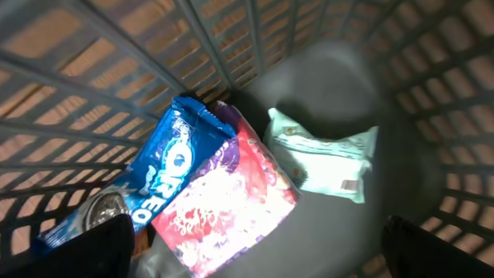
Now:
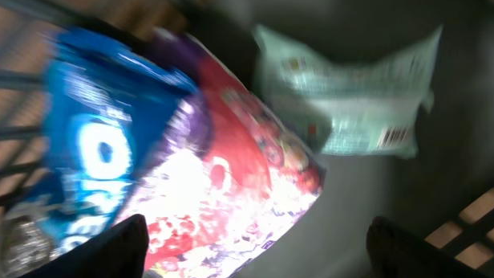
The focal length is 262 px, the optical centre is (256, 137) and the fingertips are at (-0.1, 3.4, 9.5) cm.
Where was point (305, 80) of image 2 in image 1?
[295, 141]
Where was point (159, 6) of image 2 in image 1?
[221, 88]
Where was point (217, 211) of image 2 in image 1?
[231, 210]
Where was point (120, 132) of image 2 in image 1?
[190, 150]
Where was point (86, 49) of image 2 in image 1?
[185, 105]
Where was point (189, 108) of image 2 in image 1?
[228, 145]
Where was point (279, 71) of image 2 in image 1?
[280, 132]
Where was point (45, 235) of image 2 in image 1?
[125, 206]
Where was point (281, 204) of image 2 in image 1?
[271, 208]
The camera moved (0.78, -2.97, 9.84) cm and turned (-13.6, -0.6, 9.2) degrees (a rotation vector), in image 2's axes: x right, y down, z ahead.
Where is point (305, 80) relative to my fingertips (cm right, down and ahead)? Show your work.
Same point in image 1: (295, 141)
Lens distortion: small
Without the rotation = (295, 141) rotated by (13.6, 0.6, -9.2) degrees = (294, 71)
Shift in x = 294 - 305 = -11 px
Pixels from centre = 294 - 256 = 38 px
Depth = (focal length * move right - pixels from centre * move ahead) / shift = (262 * 0.78 - 38 * 9.84) / (-11) = (204.36 - 373.92) / (-11) = -169.56 / (-11) = 15.4 cm
Right of the camera = (x - centre x) * depth / focal length = (305 - 256) * 15.4 / 262 = 2.9 cm
Down from the camera = (y - centre y) * depth / focal length = (80 - 137) * 15.4 / 262 = -3.4 cm
From the fingertips = (right, down, depth) - fingertips = (2.9, -3.4, 15.4) - (-0.1, 3.4, 9.5) = (3.0, -6.8, 5.9) cm
Is that point where the fingertips would close? no
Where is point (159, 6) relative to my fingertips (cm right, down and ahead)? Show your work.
Same point in image 1: (221, 88)
Lens distortion: small
Without the rotation = (221, 88) rotated by (13.6, 0.6, -9.2) degrees = (208, 26)
Shift in x = 208 - 159 = 49 px
Pixels from centre = 208 - 256 = -48 px
Depth = (focal length * move right - pixels from centre * move ahead) / shift = (262 * 0.78 - (-48) * 9.84) / 49 = (204.36 - (-472.32)) / 49 = 676.68 / 49 = 13.8 cm
Right of the camera = (x - centre x) * depth / focal length = (159 - 256) * 13.8 / 262 = -5.1 cm
Down from the camera = (y - centre y) * depth / focal length = (6 - 137) * 13.8 / 262 = -6.9 cm
From the fingertips = (right, down, depth) - fingertips = (-5.1, -6.9, 13.8) - (-0.1, 3.4, 9.5) = (-5.0, -10.3, 4.3) cm
Is that point where the fingertips would close? no
